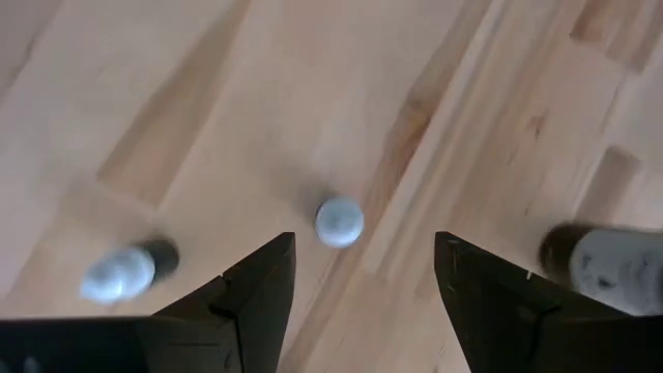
Question: Which one is less deep in the scene, pixel <608, 88> or pixel <602, 271>? Tell me briefly.
Answer: Should be pixel <602, 271>.

Question: Tell me the distance from the viewpoint to pixel <17, 141>. No need to be exact. Tell me briefly.
Answer: Roughly 15 cm.

Question: is pixel <172, 123> nearer to camera compared to pixel <575, 316>
(yes/no)
Answer: No

Question: How far is pixel <358, 133> from where the picture was taken? No need to be exact. Tell me briefly.
Answer: Roughly 16 cm.

